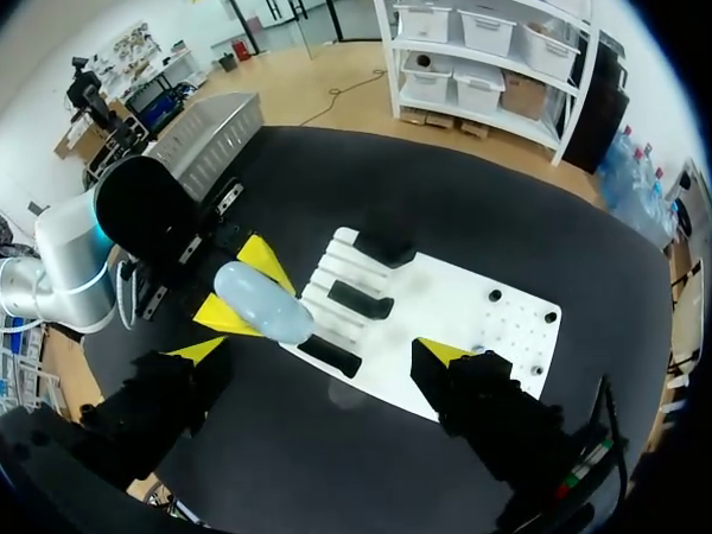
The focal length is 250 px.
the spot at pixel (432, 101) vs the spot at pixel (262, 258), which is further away The spot at pixel (432, 101)
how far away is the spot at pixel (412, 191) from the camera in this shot Approximately 32 cm
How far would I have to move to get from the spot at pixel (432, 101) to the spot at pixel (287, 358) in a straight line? Approximately 161 cm
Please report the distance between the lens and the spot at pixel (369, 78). Approximately 177 cm
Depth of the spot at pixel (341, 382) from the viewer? Approximately 24 cm
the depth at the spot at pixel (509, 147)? Approximately 125 cm
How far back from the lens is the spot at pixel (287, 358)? Approximately 26 cm
